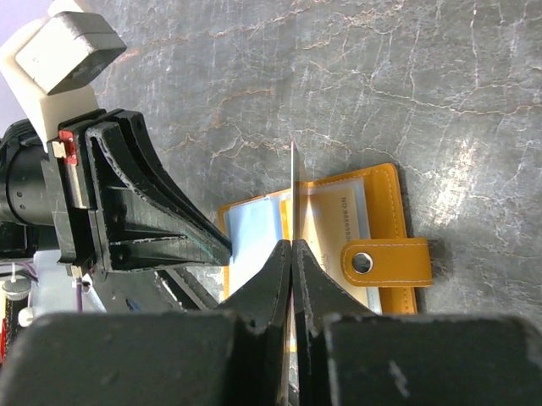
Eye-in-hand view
Input: Camera distance of the spot at pixel (502, 227)? [millimeters] A rough figure will do. Format: JSON
Output: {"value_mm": 147}
Input: The spot at pixel (196, 253) further away than the spot at pixel (323, 21)? Format: JSON
Output: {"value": true}
Input: Let me know the depth of the spot at pixel (309, 183). [millimeters] A rough figure will do. Format: JSON
Output: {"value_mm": 221}
Input: Is the spot at pixel (511, 99) more remote from the camera than the spot at pixel (255, 205)? Format: JSON
Output: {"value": false}
